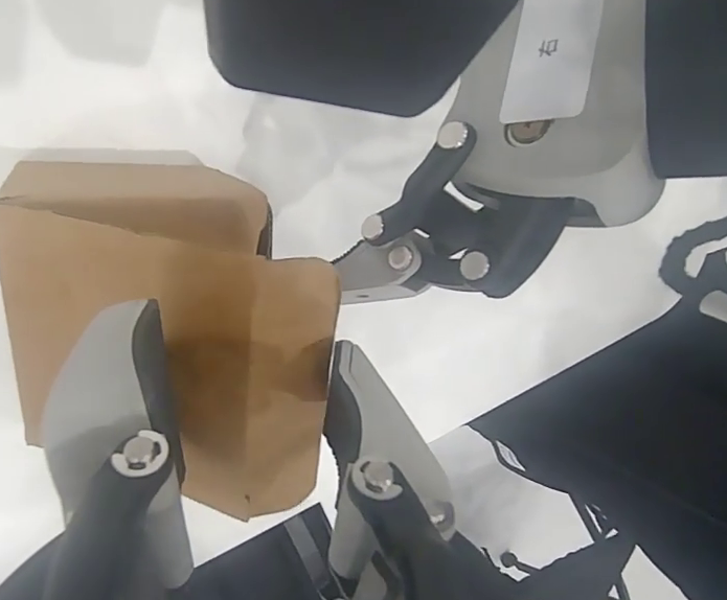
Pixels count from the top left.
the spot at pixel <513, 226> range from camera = 5.7 inches
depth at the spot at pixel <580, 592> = 55.7 inches
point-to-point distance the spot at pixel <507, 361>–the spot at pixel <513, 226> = 10.1 inches
